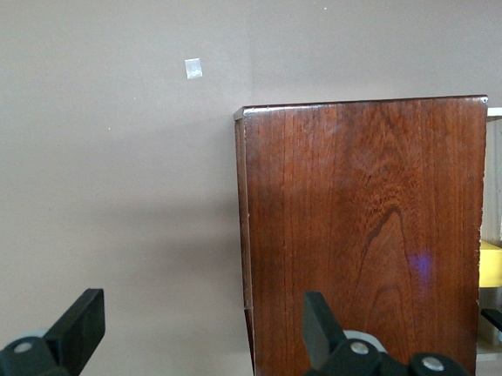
Estimate the left/right move needed to align the gripper with the yellow block at (489, 265). Measure in inches. -> 13.4 to the right
If the hand keeps moving straight where it points, how far until the fingertips are level with the yellow block at (489, 265) (inches)? -> 9.8
